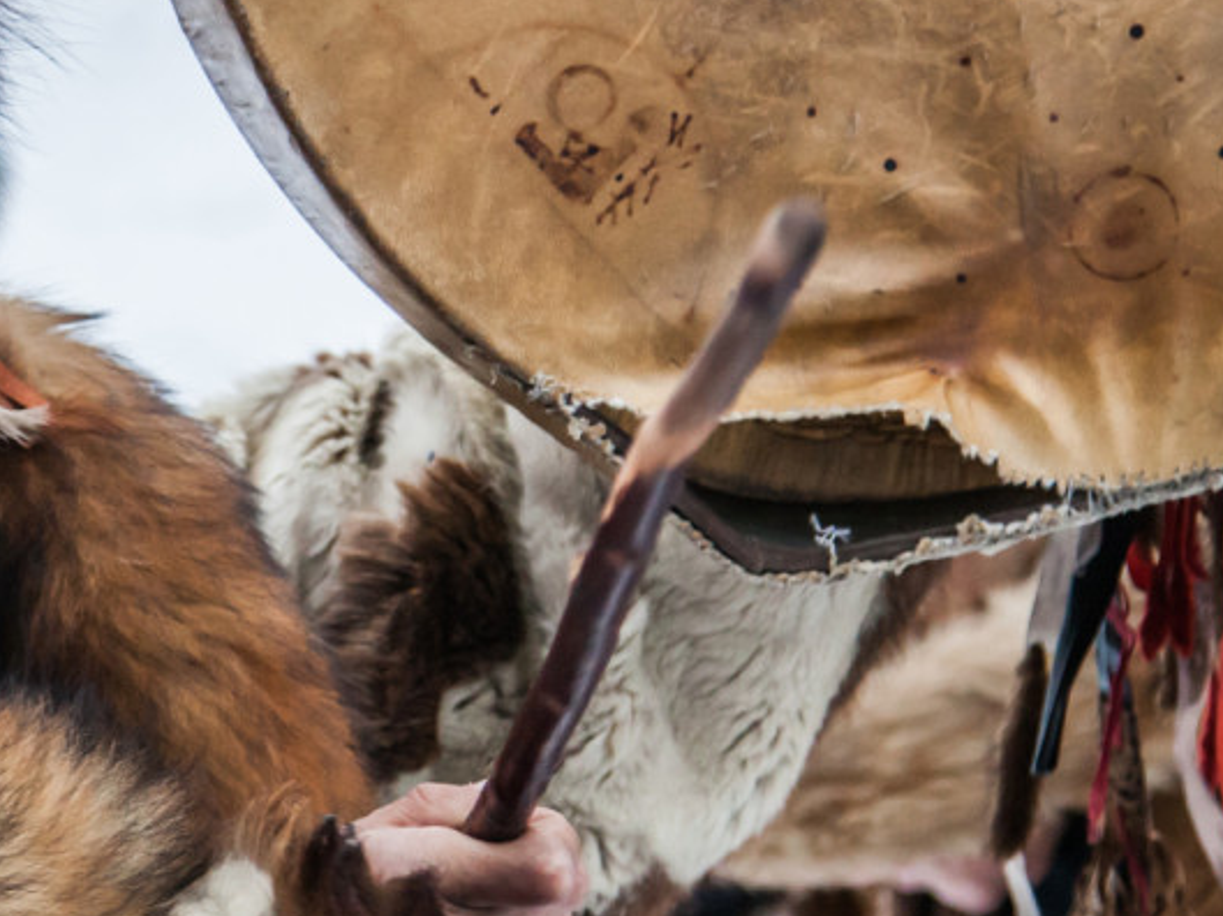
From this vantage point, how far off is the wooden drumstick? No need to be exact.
92cm

